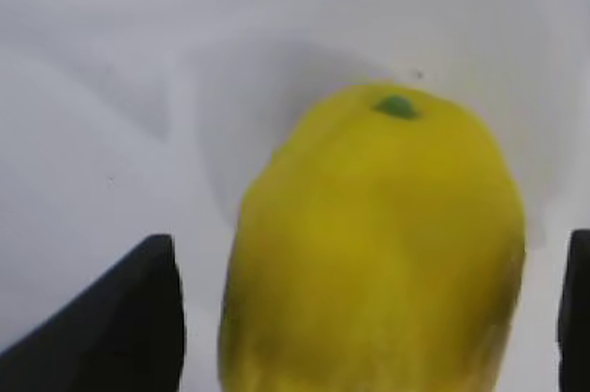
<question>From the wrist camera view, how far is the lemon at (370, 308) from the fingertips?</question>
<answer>That's about 1.7cm.</answer>
